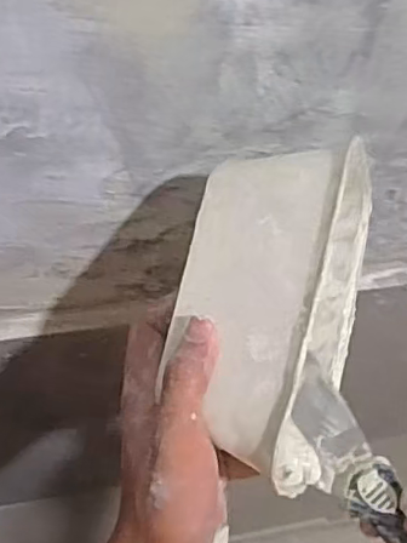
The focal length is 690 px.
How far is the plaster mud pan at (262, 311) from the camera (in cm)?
38.4
